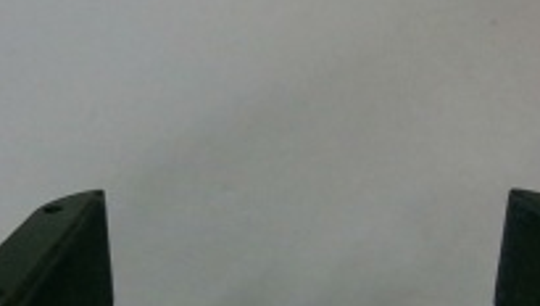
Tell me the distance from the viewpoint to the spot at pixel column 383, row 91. ~15.8 centimetres
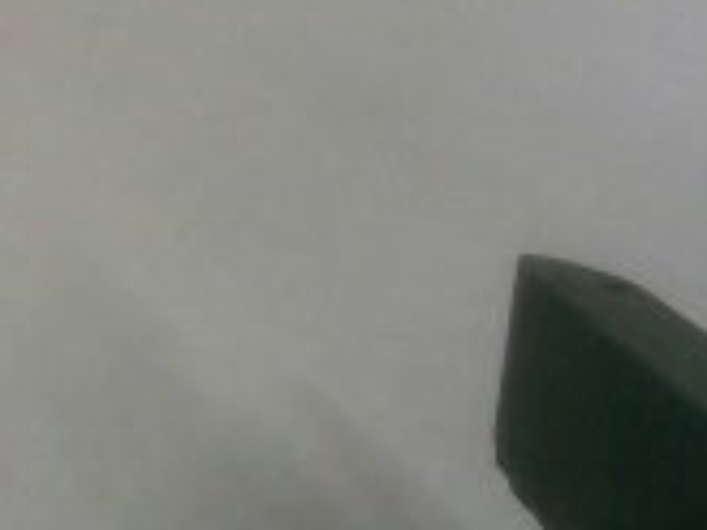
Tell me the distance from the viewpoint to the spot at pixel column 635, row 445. ~8.2 centimetres
